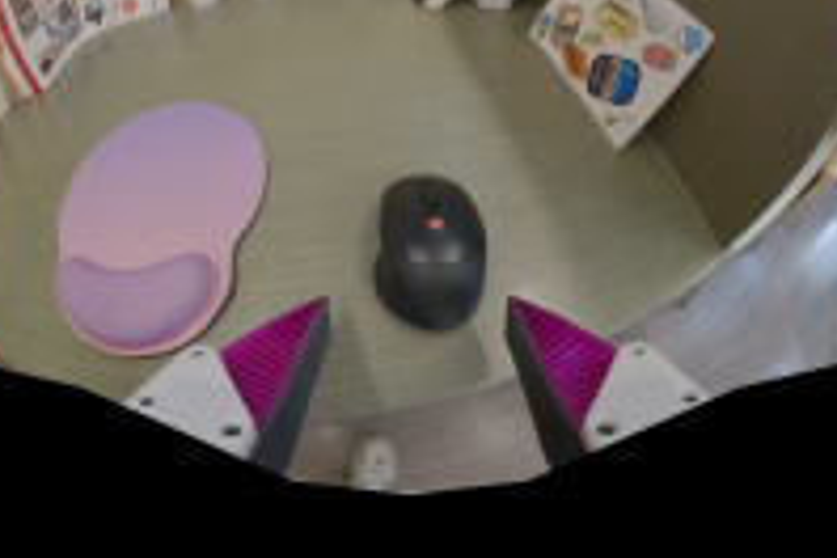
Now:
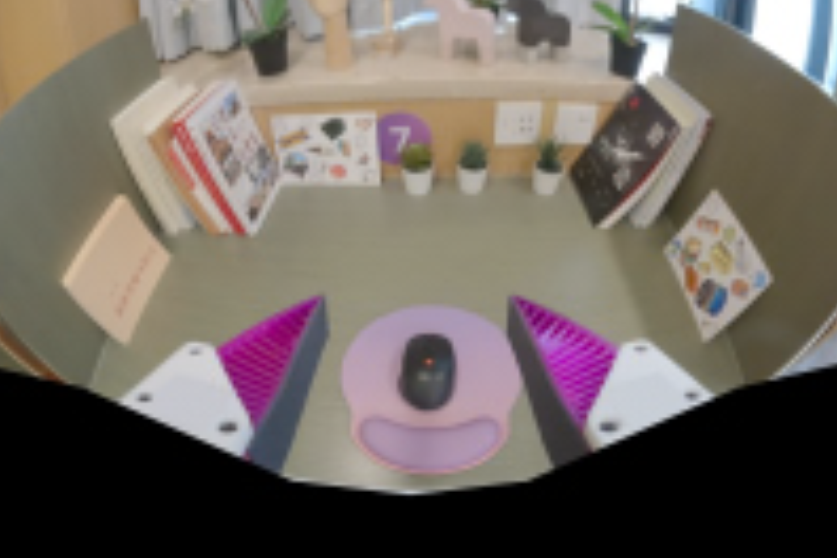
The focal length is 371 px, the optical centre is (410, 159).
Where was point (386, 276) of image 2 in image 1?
[138, 87]
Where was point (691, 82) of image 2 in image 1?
out of view
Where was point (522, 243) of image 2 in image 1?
[310, 27]
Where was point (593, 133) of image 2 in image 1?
out of view
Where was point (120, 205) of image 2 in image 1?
out of view
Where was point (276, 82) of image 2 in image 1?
out of view
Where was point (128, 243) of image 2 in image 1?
out of view
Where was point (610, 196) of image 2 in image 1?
out of view
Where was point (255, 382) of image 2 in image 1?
on the gripper
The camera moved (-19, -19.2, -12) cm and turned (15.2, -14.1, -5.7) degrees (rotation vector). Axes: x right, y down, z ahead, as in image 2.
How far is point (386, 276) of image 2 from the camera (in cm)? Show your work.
In image 1: (138, 87)
Lens distortion: too large to triangulate
Depth by eye ≈ 55.3 cm
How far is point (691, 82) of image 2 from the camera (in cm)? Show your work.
In image 1: out of view, so can't triangulate
Depth by eye ≈ 51.6 cm
